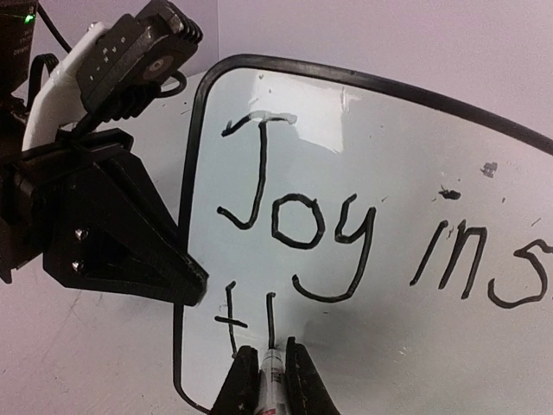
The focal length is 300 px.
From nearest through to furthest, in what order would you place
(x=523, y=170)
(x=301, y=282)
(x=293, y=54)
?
(x=523, y=170) < (x=301, y=282) < (x=293, y=54)

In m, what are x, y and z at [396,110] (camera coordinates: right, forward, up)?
(0.042, 0.090, 0.033)

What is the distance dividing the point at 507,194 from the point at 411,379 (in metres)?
0.090

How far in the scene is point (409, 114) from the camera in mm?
89

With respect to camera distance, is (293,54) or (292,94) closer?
(292,94)

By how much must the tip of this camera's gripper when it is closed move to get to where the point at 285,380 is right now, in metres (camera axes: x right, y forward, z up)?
(0.002, -0.022, 0.004)

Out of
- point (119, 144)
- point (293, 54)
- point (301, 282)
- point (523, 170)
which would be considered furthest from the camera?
point (293, 54)

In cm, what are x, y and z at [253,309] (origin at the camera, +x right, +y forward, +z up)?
(-0.7, 12.7, -4.5)

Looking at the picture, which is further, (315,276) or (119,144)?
(119,144)

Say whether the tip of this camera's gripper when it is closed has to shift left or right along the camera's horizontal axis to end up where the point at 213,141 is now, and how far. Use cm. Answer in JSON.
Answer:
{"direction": "left", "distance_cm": 2.4}

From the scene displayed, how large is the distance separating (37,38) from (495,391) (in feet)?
2.248

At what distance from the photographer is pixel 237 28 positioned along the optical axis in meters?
0.616

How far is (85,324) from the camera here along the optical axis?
0.227 meters

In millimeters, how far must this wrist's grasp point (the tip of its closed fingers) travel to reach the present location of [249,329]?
39

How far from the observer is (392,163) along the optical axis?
0.310ft

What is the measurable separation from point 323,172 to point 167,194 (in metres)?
0.295

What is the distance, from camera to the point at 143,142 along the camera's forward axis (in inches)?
17.60

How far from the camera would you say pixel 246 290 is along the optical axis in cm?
12.5

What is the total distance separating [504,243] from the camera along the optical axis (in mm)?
86

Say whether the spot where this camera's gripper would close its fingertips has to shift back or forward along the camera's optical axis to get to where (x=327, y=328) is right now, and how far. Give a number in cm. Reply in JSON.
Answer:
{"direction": "forward", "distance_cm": 2.3}

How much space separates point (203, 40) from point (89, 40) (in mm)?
666

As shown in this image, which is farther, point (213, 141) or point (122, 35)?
point (213, 141)

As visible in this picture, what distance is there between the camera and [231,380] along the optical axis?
7.0cm

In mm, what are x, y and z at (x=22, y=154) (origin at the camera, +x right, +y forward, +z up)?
(-109, 98, 24)

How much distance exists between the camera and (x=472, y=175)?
0.086m

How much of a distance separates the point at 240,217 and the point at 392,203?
5.8 cm
